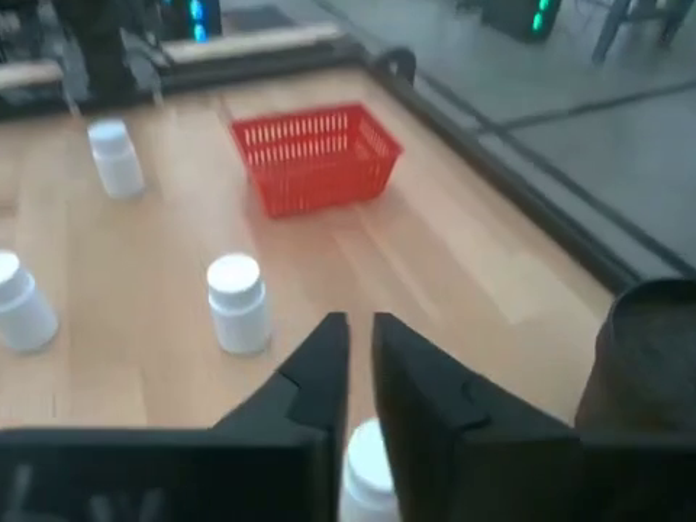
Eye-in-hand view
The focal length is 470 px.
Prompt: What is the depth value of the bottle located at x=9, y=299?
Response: 32.4 centimeters

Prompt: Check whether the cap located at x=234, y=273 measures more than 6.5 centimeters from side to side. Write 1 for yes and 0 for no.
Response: 0

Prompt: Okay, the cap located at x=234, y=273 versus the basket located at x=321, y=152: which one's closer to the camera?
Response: the cap

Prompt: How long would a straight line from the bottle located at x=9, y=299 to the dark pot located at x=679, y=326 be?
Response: 42.5 centimeters

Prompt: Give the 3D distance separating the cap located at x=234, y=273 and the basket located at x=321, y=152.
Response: 27.0 centimeters

